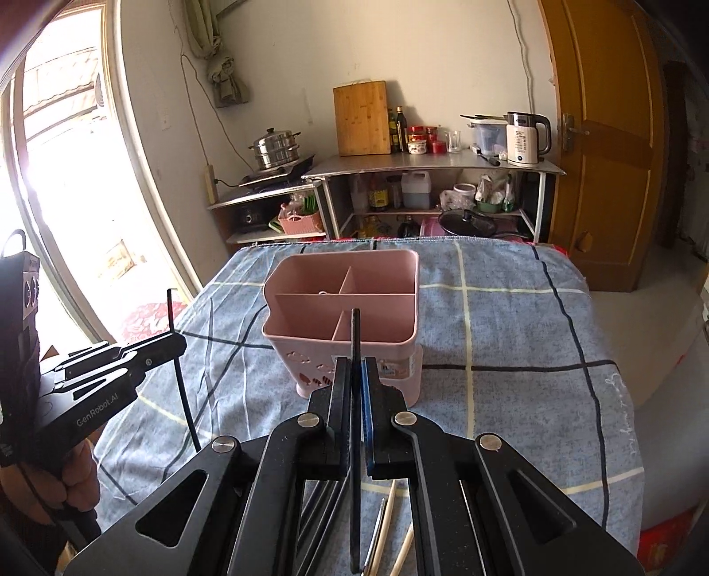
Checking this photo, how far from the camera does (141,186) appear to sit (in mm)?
1015

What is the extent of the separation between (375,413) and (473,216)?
1.30 metres

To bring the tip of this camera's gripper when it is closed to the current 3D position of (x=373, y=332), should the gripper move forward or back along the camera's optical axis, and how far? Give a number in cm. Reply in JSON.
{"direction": "forward", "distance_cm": 14.4}

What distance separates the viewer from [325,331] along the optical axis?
289mm

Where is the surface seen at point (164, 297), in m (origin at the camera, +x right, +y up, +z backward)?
(-1.710, -0.004, -2.050)

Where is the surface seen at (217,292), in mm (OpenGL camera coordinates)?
(-297, 12, -548)

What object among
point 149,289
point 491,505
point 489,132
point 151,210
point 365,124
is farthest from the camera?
point 149,289

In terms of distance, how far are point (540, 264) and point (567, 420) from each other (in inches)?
11.86

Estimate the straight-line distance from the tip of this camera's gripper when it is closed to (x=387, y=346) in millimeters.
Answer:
95

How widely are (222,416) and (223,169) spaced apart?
162.3 centimetres

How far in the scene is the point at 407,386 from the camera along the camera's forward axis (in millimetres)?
264

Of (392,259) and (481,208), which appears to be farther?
(481,208)

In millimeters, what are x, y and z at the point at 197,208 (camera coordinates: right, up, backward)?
(-890, 513, -1323)

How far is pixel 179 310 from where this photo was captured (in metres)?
1.82

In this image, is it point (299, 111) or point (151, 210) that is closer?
point (151, 210)

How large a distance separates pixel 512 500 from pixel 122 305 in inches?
133.85

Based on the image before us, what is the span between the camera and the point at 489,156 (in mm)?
1056

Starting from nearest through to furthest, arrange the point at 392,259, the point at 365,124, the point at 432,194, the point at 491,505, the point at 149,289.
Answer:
the point at 491,505
the point at 392,259
the point at 365,124
the point at 432,194
the point at 149,289

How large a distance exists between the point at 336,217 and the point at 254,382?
3.742 feet

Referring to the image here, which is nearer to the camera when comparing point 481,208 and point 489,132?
point 489,132

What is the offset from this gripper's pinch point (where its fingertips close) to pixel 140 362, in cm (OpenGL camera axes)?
(-14.3, -0.7, -0.8)

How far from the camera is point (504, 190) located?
1253 mm

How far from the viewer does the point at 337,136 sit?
4.597 ft

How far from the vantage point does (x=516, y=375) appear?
0.27 metres

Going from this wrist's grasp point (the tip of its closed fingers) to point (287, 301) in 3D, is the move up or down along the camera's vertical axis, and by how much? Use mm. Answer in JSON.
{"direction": "up", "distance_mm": 33}

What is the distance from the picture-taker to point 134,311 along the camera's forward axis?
204.4cm

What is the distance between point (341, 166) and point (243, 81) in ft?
3.42
